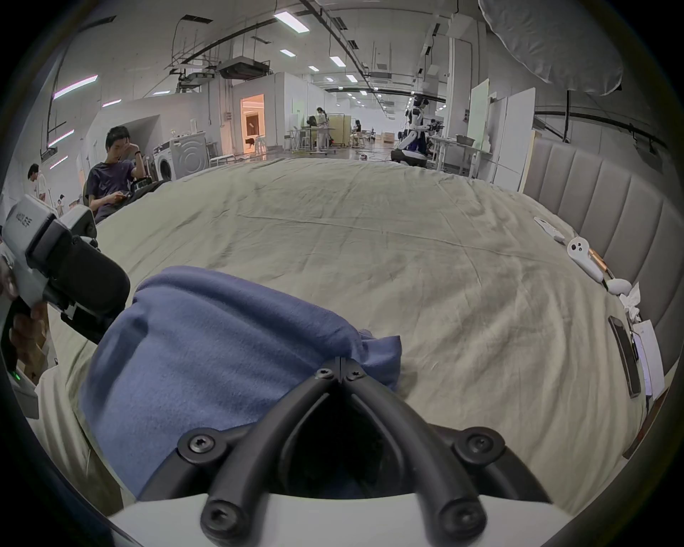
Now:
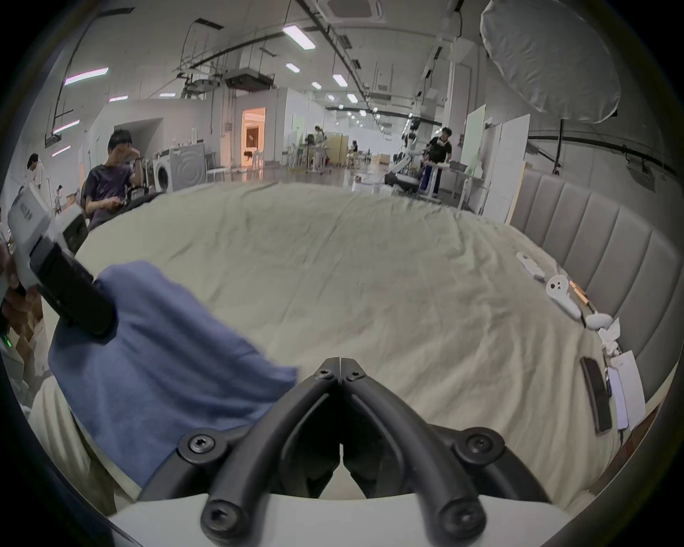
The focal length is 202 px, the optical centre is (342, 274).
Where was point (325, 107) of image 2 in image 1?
[324, 89]
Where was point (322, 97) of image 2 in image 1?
[321, 80]
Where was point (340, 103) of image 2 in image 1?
[339, 84]
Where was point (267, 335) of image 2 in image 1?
[286, 284]
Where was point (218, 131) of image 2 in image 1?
[217, 121]
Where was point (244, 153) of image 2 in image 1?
[245, 140]
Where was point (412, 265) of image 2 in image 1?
[435, 219]
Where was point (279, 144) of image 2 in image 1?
[281, 128]
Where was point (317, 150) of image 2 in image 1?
[320, 131]
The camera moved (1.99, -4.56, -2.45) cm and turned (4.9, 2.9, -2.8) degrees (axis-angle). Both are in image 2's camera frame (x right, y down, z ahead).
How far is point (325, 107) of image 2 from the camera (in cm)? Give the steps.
Match in image 1: (324, 89)
Lens distortion: too large to triangulate
Estimated depth ≈ 555.9 cm
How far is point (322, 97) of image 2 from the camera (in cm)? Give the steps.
Match in image 1: (321, 80)
Lens distortion: too large to triangulate
Estimated depth ≈ 535.7 cm
